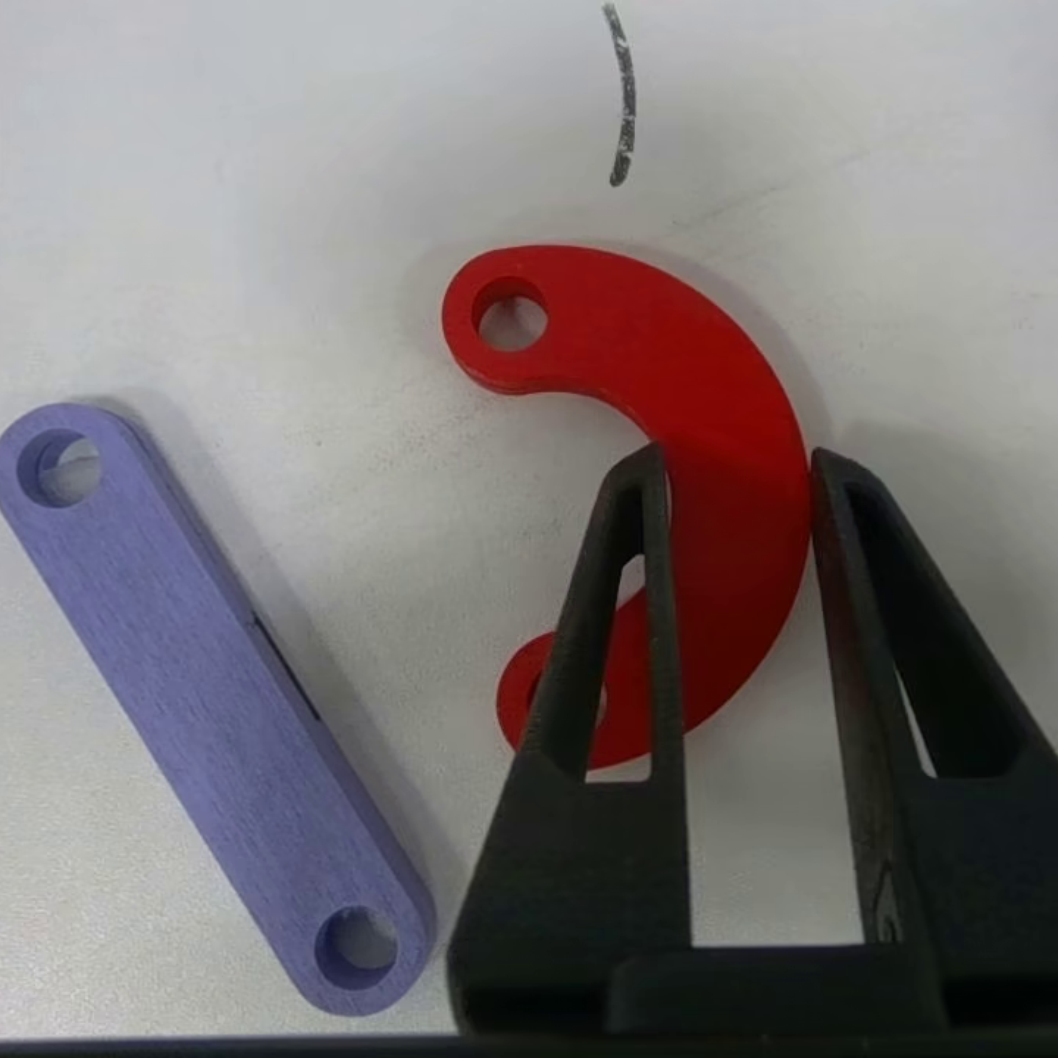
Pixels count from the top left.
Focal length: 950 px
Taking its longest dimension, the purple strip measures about nine centimetres.
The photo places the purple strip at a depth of twelve centimetres.
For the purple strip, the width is two centimetres.
